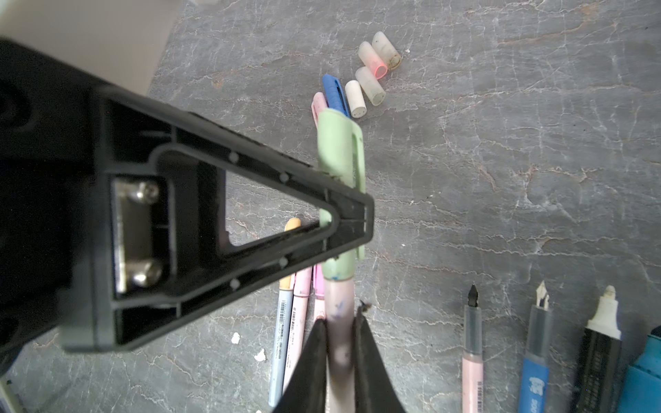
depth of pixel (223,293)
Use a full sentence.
The depth of pixel (223,293) is 7.2 centimetres.
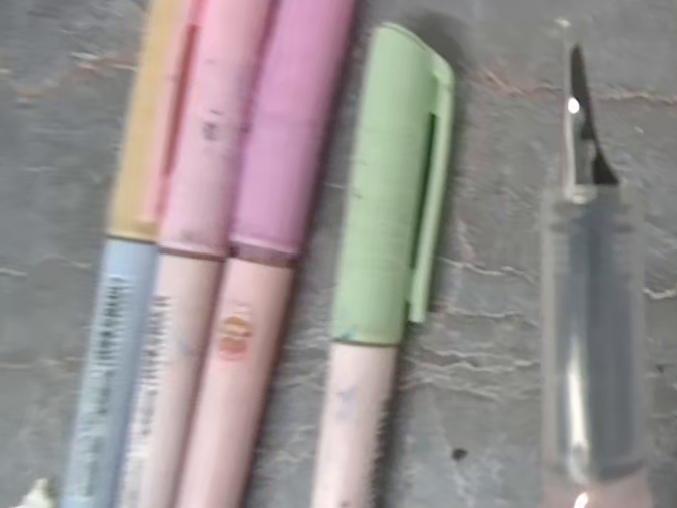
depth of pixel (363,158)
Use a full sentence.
The depth of pixel (363,158) is 13.9 centimetres.
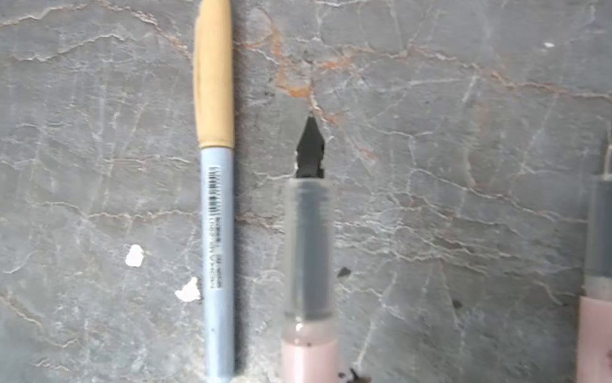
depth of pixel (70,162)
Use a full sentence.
The depth of pixel (70,162) is 19.5 centimetres.
